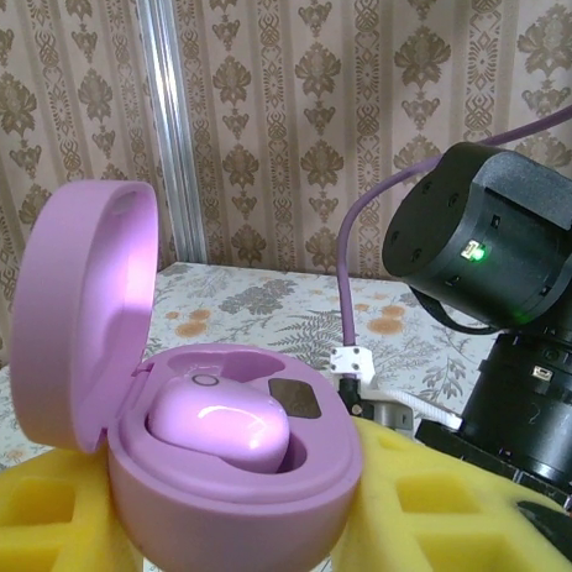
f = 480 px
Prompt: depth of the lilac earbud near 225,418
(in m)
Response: 0.077 m

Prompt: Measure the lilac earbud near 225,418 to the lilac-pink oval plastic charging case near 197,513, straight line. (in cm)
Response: 1.5 cm

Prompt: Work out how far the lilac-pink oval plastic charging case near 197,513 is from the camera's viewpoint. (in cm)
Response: 6.6 cm

